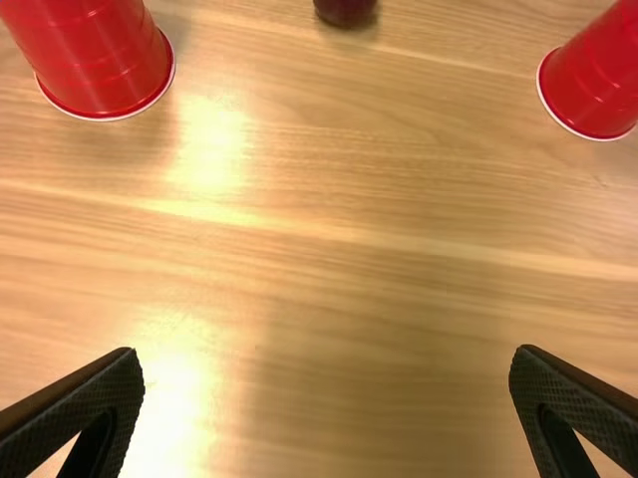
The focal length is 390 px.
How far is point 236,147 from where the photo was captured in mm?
278

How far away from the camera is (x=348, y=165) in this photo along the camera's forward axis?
285 mm

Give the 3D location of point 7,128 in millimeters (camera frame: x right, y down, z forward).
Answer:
(-213, -73, 261)

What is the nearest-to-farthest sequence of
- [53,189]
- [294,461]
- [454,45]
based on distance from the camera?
[294,461]
[53,189]
[454,45]

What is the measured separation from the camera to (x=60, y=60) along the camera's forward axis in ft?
0.75

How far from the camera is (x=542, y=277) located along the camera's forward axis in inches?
11.05

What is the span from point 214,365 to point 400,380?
116mm

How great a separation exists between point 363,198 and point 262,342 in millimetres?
120

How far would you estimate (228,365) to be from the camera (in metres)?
0.24

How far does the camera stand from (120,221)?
9.98 inches

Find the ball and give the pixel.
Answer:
[345, 11]

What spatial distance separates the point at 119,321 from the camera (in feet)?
0.78

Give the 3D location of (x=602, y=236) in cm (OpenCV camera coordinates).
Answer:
(21.5, -0.1, 29.7)

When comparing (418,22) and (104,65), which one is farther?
(418,22)

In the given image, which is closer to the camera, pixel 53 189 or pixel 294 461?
pixel 294 461

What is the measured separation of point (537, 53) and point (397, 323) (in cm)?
27.2

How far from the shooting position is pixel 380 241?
0.27 meters

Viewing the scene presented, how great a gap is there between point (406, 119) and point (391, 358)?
0.18 m
